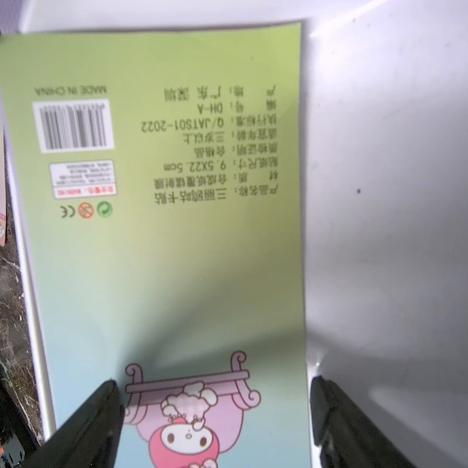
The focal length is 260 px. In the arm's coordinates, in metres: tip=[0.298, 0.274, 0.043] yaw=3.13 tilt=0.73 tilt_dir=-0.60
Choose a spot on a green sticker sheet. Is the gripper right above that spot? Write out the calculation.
Green sticker sheet: pixel (151, 124)
Going straight down, the gripper lands at: (216, 390)
Gap right in the image ≈ -0.016 m
Gap up in the image ≈ 0.086 m
Image right, in the arm's axes = (cos(yaw), sin(yaw)) = (cos(3.13), sin(3.13)) = (-1.000, 0.012)
Image up, in the arm's axes = (-sin(yaw), cos(yaw)) = (-0.012, -1.000)
Move = gap right × image right + gap up × image up = -0.016 × (-1.000, 0.012) + 0.086 × (-0.012, -1.000) = (0.015, -0.086) m
New position = tip + move = (0.298, 0.274) + (0.015, -0.086) = (0.313, 0.188) m
Distance to move = √(0.015² + (-0.086)²) = 0.087 m
Lined up (within 0.02 m)? 0.087 ≥ 0.02, so no
